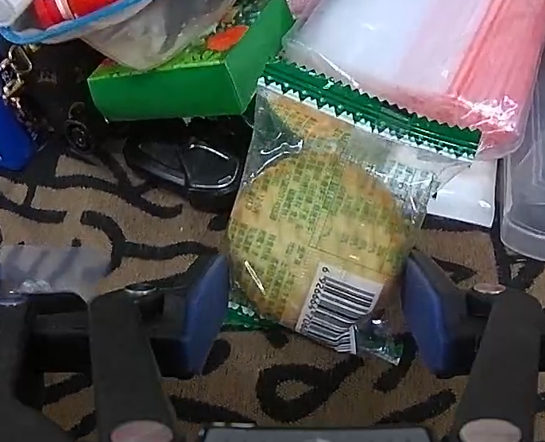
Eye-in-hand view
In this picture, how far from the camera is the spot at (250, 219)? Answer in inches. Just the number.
5.7

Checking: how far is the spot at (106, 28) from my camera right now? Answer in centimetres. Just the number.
18.7

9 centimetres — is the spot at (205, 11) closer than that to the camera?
Nope.

